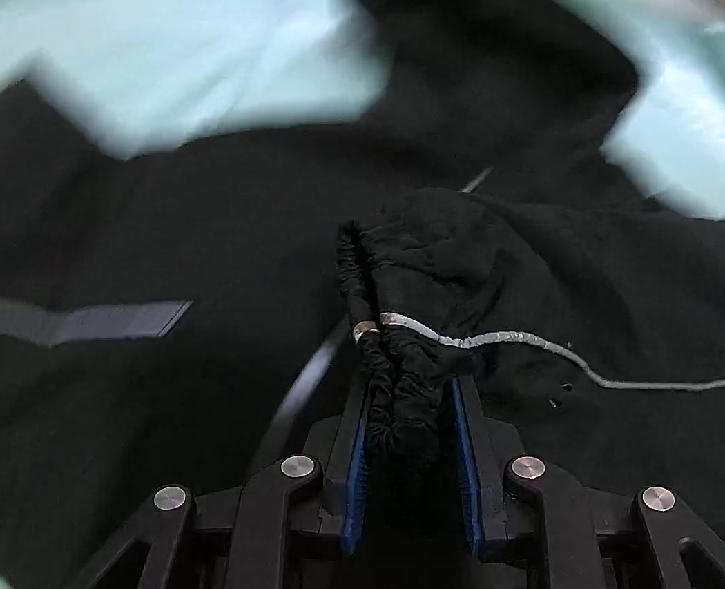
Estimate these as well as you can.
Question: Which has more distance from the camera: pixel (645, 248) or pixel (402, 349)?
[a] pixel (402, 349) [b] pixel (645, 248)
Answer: b

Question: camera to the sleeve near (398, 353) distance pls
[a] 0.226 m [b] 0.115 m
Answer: b

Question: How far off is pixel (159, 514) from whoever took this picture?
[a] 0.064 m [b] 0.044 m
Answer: a

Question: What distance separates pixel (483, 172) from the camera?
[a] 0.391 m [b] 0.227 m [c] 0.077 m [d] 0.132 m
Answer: b

